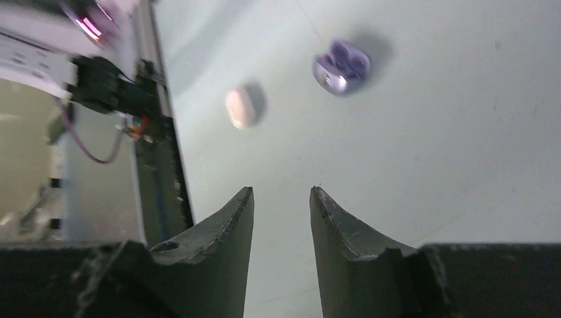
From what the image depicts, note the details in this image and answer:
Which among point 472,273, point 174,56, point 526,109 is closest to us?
point 472,273

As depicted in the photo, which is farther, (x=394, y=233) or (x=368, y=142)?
(x=368, y=142)

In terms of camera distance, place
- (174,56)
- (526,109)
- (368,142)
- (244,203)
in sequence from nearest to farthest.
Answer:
(244,203)
(526,109)
(368,142)
(174,56)

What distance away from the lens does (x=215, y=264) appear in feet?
0.209

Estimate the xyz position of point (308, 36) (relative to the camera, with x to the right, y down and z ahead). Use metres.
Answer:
(0.036, -0.170, 0.392)

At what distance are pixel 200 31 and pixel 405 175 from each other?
17.99 inches

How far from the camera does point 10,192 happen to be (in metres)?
0.925

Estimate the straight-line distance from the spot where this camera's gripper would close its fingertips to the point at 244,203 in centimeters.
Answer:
3.7

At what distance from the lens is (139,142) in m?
0.592

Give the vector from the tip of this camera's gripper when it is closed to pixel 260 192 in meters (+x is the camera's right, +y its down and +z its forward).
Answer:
(-0.030, 0.028, 0.249)

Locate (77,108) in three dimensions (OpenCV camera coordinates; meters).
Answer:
(-0.609, -0.152, 0.836)

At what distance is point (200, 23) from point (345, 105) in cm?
36.5

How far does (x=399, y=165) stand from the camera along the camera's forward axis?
0.298 m

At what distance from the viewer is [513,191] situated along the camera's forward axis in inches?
9.49

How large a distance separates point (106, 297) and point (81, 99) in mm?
551

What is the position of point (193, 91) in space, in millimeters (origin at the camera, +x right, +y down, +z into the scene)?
(-164, -127, 522)

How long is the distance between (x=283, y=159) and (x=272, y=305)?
18.6 cm

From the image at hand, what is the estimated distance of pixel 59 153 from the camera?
86.7cm

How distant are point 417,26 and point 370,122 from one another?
4.49 inches

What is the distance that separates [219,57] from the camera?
0.495 meters

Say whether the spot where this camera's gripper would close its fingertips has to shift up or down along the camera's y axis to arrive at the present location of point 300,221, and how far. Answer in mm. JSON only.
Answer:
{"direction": "down", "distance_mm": 59}

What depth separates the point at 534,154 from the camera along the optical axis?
23.7 cm

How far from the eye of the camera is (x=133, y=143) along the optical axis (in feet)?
2.002

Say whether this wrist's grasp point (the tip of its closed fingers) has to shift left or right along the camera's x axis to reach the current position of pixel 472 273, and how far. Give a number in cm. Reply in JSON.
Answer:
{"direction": "right", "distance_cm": 2.2}

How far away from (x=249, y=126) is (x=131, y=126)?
1.119 feet

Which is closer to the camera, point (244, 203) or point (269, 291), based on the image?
point (244, 203)

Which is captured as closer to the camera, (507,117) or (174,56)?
(507,117)
